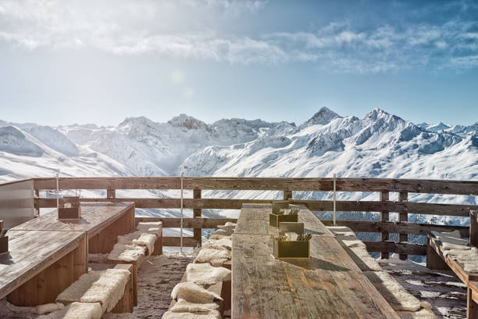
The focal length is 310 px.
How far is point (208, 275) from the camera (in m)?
2.741
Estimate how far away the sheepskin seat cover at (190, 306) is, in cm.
213.9
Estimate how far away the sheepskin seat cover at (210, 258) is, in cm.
312.3
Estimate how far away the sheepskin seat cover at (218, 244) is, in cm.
354.4
